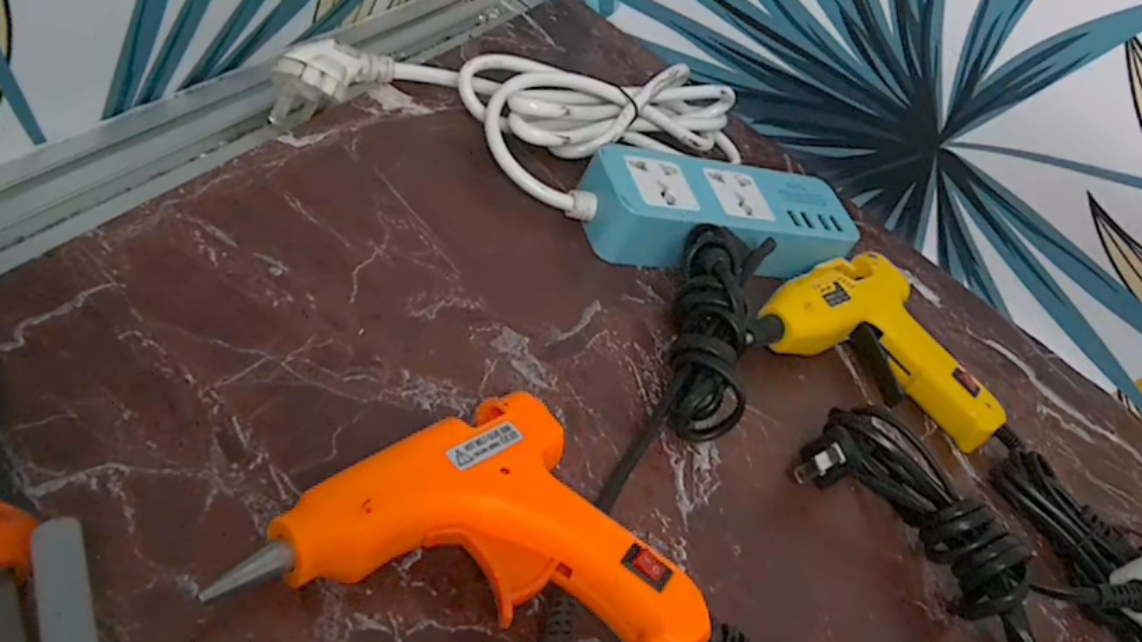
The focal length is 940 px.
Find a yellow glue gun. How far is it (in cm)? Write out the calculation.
Position in the image: (844, 299)
Edges: (787, 282), (982, 387)
Apparent span = sqrt((982 - 787)^2 + (387 - 282)^2) = 221 px
Physical span: about 11.8 cm
Distance from the camera = focal length * physical span / apparent span = 940 * 11.8 / 221 = 50.2 cm
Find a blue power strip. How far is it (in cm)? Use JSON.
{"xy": [656, 194], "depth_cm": 45.9}
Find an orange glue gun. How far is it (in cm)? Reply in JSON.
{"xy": [460, 485], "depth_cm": 29.9}
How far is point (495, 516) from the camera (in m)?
0.297
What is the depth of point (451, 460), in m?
0.307
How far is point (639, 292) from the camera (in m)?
0.450
